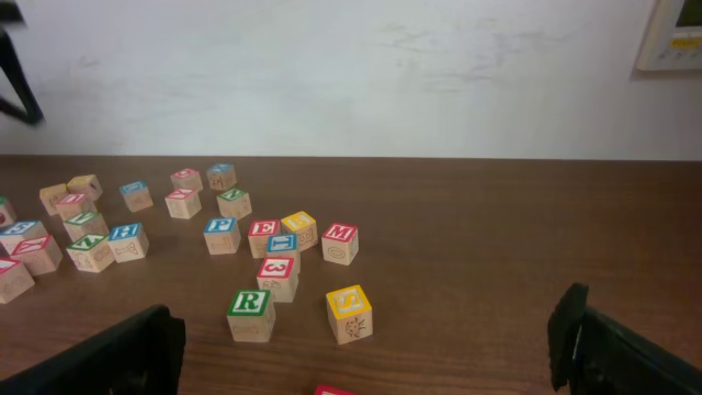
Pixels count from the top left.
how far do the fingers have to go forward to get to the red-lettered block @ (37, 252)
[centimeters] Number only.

24.6

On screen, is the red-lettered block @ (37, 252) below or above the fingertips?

Above.

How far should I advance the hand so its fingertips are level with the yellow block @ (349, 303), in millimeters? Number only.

158

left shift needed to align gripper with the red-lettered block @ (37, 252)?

Yes.

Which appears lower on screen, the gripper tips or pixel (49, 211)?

The gripper tips.

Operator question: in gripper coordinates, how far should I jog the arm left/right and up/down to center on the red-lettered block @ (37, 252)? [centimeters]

left 33.6, down 14.2

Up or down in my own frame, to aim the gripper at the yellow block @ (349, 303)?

down

